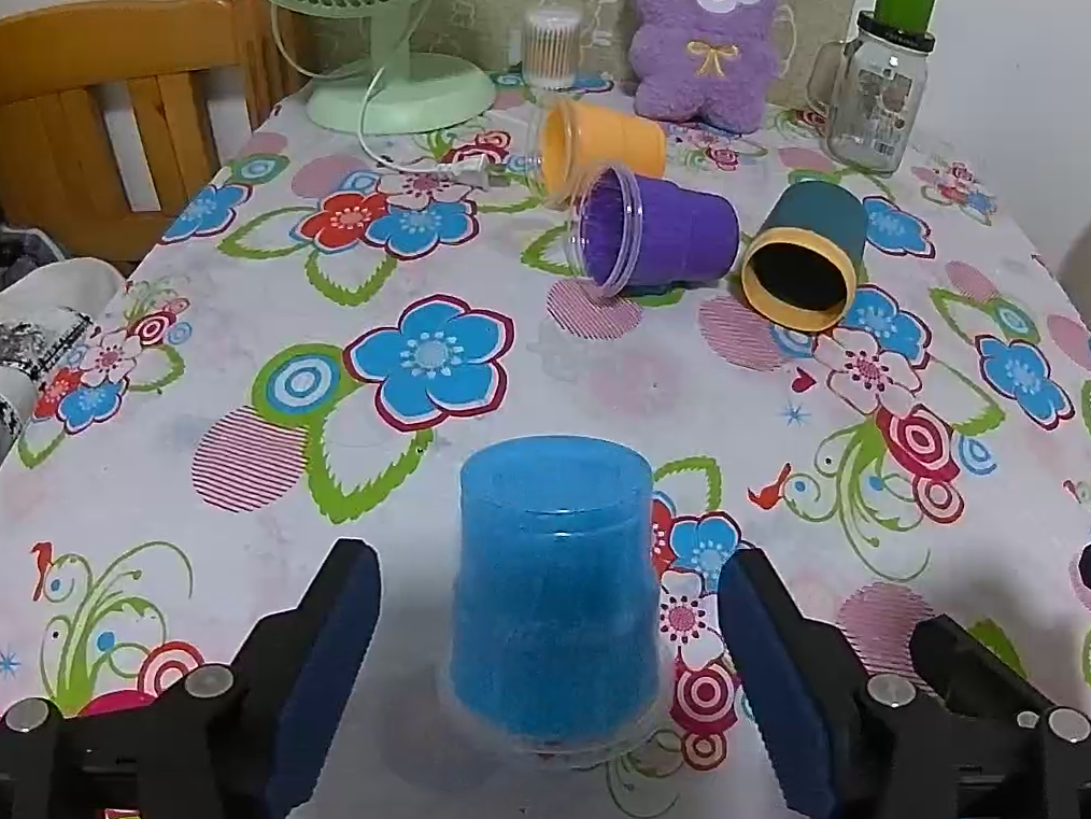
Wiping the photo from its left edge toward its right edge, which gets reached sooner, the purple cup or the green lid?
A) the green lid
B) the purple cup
B
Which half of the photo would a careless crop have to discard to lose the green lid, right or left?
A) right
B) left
A
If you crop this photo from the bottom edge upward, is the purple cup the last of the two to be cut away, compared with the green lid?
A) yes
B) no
B
